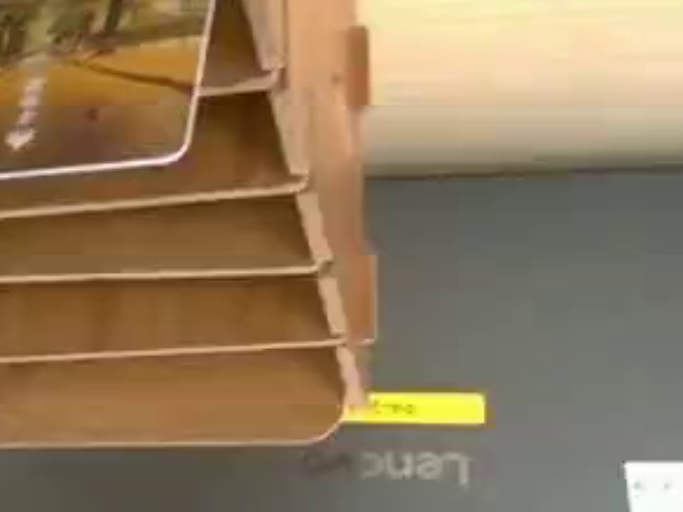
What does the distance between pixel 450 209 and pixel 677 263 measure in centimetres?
8.5

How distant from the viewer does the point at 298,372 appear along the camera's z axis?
257mm

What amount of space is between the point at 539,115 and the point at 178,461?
185mm

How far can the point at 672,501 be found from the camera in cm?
37.3

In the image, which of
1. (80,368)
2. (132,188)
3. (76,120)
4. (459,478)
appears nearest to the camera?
(76,120)

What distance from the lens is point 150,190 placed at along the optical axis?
0.653 feet

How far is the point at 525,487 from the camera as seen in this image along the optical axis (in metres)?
0.375

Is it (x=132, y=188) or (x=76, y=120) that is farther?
(x=132, y=188)

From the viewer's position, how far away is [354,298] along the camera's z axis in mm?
237

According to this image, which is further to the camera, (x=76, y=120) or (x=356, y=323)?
(x=356, y=323)

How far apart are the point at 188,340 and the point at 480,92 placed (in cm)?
18.4

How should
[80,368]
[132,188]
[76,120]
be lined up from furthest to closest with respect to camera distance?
[80,368] → [132,188] → [76,120]

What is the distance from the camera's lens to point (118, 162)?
139 mm

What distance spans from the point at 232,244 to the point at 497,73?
0.592 ft

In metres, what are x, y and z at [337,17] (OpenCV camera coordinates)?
(-0.002, -0.056, 0.251)

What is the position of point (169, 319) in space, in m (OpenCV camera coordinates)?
(-0.041, 0.015, 0.240)

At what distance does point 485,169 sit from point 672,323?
0.094 m

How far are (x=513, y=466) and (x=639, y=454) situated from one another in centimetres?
4.2

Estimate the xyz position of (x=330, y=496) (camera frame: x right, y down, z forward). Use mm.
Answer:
(-5, 89, 375)

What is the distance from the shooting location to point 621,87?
0.385 m

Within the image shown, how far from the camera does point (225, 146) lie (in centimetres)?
20.1

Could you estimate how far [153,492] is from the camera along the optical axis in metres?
0.375

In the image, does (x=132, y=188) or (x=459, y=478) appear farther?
(x=459, y=478)
